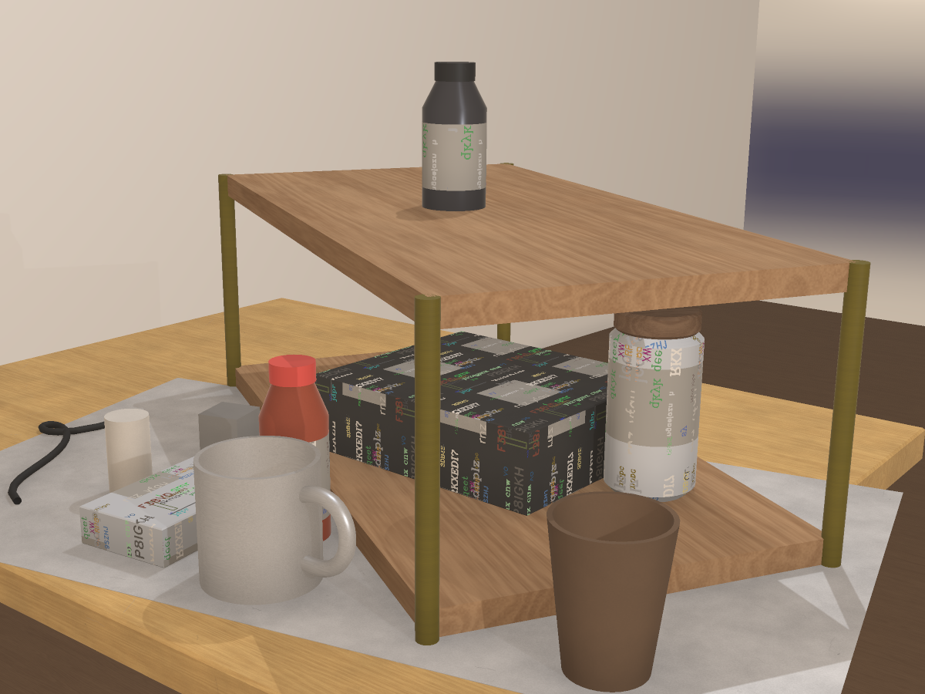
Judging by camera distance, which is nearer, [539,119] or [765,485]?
[765,485]

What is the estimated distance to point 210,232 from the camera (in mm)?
3425

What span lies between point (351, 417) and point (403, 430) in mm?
51

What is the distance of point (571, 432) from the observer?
0.821m

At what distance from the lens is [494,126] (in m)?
4.234

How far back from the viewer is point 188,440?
3.229ft

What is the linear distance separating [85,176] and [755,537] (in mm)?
2657

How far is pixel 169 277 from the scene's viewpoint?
334.9 cm

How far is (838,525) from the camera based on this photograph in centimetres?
76.1

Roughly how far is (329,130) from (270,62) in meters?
0.299

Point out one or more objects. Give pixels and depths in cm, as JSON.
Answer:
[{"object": "box", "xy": [490, 419], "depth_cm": 80.7}, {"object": "bottle", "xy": [454, 140], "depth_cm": 88.1}]

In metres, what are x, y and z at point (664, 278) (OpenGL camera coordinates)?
(0.112, 0.038, -0.676)

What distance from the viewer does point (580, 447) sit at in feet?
2.734

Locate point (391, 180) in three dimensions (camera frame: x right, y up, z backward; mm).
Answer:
(-61, 144, -1058)

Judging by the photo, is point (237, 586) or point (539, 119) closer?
point (237, 586)

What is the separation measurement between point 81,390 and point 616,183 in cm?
390.5

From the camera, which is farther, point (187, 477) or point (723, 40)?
point (723, 40)

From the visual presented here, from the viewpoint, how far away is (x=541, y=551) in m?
0.746
